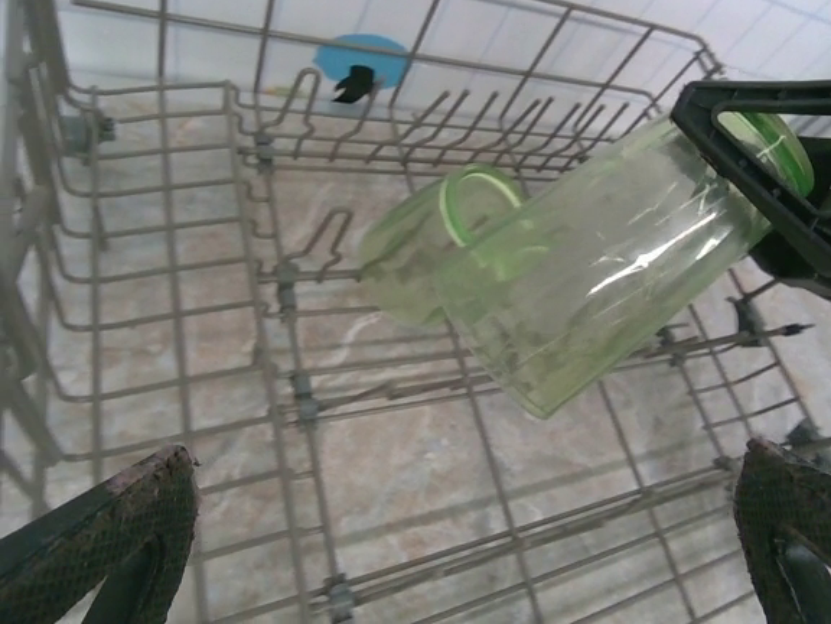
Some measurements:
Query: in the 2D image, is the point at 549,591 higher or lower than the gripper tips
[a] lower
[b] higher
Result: a
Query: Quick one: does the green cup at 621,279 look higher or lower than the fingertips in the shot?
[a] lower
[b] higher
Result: b
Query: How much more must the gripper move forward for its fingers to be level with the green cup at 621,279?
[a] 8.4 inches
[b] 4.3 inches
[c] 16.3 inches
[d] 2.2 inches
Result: b
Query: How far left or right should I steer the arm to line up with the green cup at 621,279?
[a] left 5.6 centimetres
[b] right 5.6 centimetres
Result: b
